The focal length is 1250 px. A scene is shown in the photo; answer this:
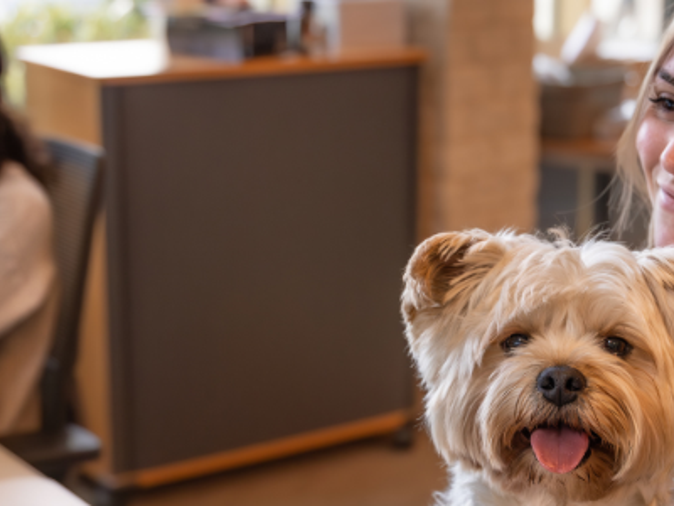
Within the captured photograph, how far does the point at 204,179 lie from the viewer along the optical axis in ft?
9.83

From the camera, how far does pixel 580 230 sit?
3.96 m

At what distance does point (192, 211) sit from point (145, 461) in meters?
0.64

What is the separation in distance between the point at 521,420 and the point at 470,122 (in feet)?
8.06

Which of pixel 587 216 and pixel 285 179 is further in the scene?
pixel 587 216

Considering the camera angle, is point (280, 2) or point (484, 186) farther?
point (280, 2)

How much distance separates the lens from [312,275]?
10.6 ft

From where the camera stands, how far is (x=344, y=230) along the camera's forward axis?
3211 mm

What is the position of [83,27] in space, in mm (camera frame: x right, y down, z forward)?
(-766, -682, 3874)

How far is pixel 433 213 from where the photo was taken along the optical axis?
3328mm

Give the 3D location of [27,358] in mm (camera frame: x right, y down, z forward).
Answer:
(-515, 176, 2144)

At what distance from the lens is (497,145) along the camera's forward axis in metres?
3.39

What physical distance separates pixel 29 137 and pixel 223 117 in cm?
75

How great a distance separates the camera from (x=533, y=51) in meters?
3.40

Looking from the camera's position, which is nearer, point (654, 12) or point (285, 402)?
point (285, 402)

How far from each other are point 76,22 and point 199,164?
3.64 feet

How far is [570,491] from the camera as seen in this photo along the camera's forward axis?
922 millimetres

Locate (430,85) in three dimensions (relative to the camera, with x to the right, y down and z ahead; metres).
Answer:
(0.24, -0.43, 3.24)

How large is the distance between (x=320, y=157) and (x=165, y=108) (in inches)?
16.7

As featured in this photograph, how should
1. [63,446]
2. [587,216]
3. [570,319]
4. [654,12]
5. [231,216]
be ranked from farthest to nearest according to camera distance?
[654,12] → [587,216] → [231,216] → [63,446] → [570,319]

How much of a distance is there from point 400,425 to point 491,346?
2582 mm

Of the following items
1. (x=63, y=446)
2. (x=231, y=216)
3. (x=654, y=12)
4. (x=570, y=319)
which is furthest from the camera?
(x=654, y=12)

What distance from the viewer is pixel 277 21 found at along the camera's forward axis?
10.0 feet
